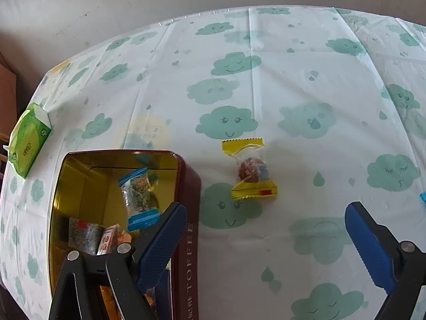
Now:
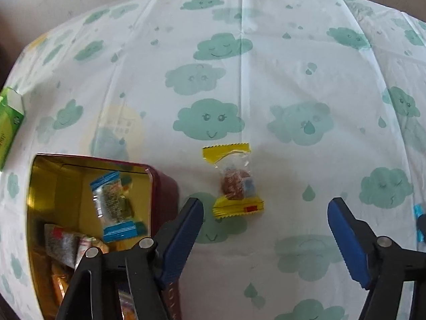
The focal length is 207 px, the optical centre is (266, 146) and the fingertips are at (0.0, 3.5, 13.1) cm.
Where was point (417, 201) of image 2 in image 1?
[425, 184]
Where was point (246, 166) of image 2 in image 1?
[260, 157]
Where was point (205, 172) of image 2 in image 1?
[224, 166]
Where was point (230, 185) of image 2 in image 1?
[246, 169]
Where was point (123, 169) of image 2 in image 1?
[150, 167]
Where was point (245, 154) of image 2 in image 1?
[259, 147]
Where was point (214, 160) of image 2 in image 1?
[232, 151]
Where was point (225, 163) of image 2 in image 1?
[242, 155]
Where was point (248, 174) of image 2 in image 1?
[262, 161]
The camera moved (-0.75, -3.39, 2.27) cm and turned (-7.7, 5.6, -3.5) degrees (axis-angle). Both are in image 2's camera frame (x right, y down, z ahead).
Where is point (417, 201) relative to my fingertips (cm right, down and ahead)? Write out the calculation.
Match in image 1: (425, 184)
Lens distortion: large, but it mostly cancels out here
Without the rotation = (425, 184) rotated by (7.7, -5.6, 3.5) degrees = (391, 162)
Disparity in y = 162 - 201 = -39 px
Pixels from centre = 162 - 146 = 16 px
Depth = (focal length * move down - pixels from centre * move ahead) / disparity = (207 * (-3.39) - 16 * 2.27) / (-39) = (-701.73 - 36.32) / (-39) = -738.05 / (-39) = 18.9 cm
Right of the camera: about 17.6 cm
Down from the camera: about 6.4 cm
Offset = (right, down, depth) - fingertips = (17.6, 6.4, 18.9) - (0.0, 3.5, 13.1) = (17.6, 2.9, 5.8) cm
Would closing now pinch that exact spot? no
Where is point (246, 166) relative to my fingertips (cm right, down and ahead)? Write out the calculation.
Match in image 1: (260, 157)
Lens distortion: small
Without the rotation = (260, 157) rotated by (7.7, -5.6, 3.5) degrees = (240, 128)
Disparity in y = 128 - 166 = -38 px
Pixels from centre = 128 - 146 = -18 px
Depth = (focal length * move down - pixels from centre * move ahead) / disparity = (207 * (-3.39) - (-18) * 2.27) / (-38) = (-701.73 - (-40.86)) / (-38) = -660.87 / (-38) = 17.4 cm
Right of the camera = (x - centre x) * depth / focal length = (246 - 266) * 17.4 / 207 = -1.7 cm
Down from the camera = (y - centre y) * depth / focal length = (166 - 146) * 17.4 / 207 = 1.7 cm
Offset = (right, down, depth) - fingertips = (-1.7, 1.7, 17.4) - (0.0, 3.5, 13.1) = (-1.7, -1.8, 4.3) cm
Would closing now pinch that exact spot? no
